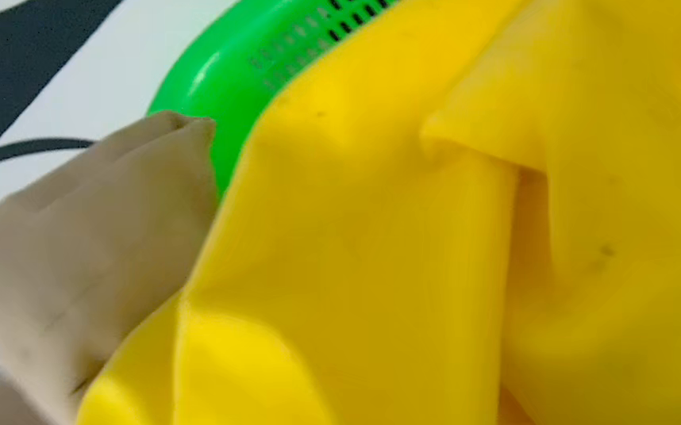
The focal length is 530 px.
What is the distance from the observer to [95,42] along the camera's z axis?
308 millimetres

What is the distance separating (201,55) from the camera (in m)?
0.283

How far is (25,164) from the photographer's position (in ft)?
1.119

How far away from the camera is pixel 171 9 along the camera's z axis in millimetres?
306

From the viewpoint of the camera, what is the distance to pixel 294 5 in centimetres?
25.7

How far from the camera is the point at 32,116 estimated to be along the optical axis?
1.065 feet

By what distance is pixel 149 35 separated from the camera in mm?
312

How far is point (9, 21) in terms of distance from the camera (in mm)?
293

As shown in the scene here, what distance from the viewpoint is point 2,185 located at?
34.5 cm
